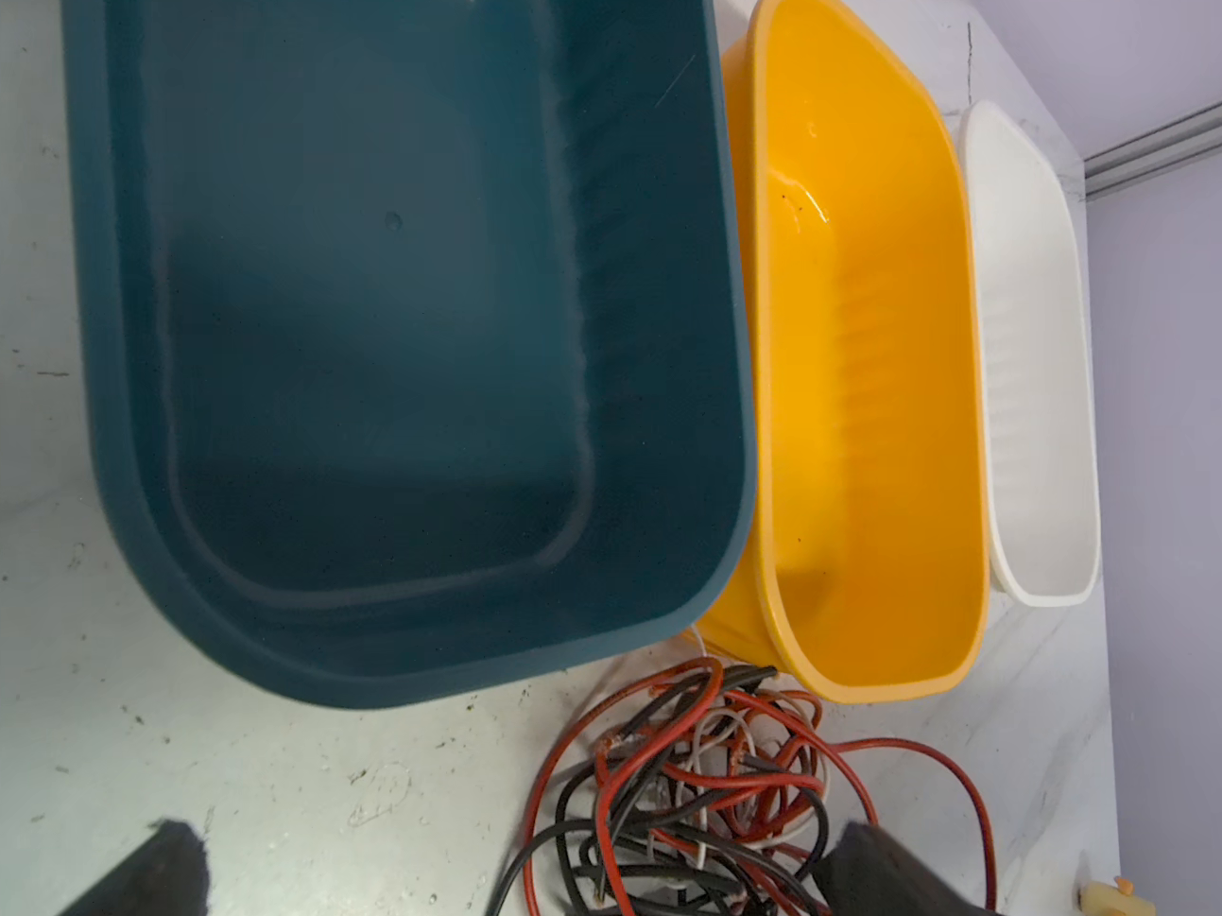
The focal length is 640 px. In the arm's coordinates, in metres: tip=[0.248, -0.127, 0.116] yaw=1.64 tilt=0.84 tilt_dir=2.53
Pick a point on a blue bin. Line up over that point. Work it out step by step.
Blue bin: pixel (404, 191)
Going straight down, the gripper lands at: (314, 748)
Offset right in the picture ~ 0.018 m
Offset up in the picture ~ 0.154 m
Picture right, in the arm's axes = (cos(yaw), sin(yaw)) = (cos(1.64), sin(1.64)) = (-0.069, 0.998)
Picture up, in the arm's axes = (-sin(yaw), cos(yaw)) = (-0.998, -0.069)
Move = offset right * picture right + offset up * picture up = 0.018 * (-0.069, 0.998) + 0.154 * (-0.998, -0.069) = (-0.155, 0.007) m
Target = tip + move = (0.248, -0.127) + (-0.155, 0.007) = (0.093, -0.120) m
Distance to move = sqrt((-0.155)**2 + 0.007**2) = 0.155 m
Already lined up (within 0.02 m)? 0.155 >= 0.02, so no
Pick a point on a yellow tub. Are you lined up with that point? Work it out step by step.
Yellow tub: pixel (851, 600)
Going straight down, the gripper lands at: (314, 748)
Offset right in the picture ~ 0.254 m
Offset up in the picture ~ 0.036 m
Picture right, in the arm's axes = (cos(yaw), sin(yaw)) = (cos(1.64), sin(1.64)) = (-0.069, 0.998)
Picture up, in the arm's axes = (-sin(yaw), cos(yaw)) = (-0.998, -0.069)
Move = offset right * picture right + offset up * picture up = 0.254 * (-0.069, 0.998) + 0.036 * (-0.998, -0.069) = (-0.053, 0.251) m
Target = tip + move = (0.248, -0.127) + (-0.053, 0.251) = (0.195, 0.124) m
Distance to move = sqrt((-0.053)**2 + 0.251**2) = 0.257 m
Lined up (within 0.02 m)? 0.257 >= 0.02, so no
